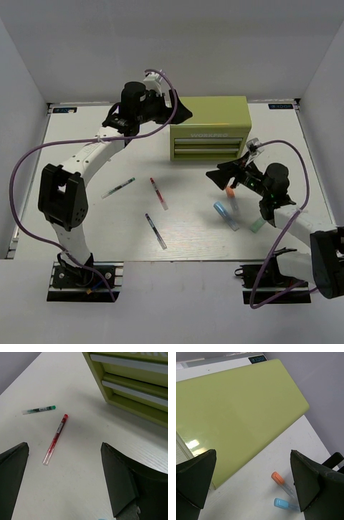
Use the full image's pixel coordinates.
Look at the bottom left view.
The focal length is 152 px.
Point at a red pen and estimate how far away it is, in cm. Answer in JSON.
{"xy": [55, 439], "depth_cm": 38.3}
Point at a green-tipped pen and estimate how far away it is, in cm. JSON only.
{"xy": [39, 410], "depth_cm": 48.6}
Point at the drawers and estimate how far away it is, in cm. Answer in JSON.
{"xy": [148, 377], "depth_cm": 22.3}
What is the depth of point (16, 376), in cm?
77.5
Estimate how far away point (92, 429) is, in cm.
35.0
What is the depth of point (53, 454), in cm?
36.7
